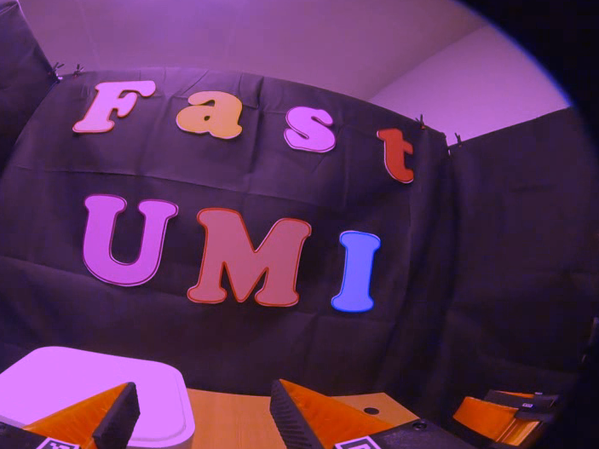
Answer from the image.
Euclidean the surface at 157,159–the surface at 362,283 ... 76.5 cm
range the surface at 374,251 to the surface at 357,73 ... 169.8 cm
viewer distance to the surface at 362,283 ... 81.8 cm
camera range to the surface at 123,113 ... 71.7 cm
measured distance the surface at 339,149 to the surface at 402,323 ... 66.0 cm
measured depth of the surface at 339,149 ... 90.0 cm
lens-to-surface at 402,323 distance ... 76.1 cm
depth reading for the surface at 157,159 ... 71.9 cm
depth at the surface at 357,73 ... 176.0 cm
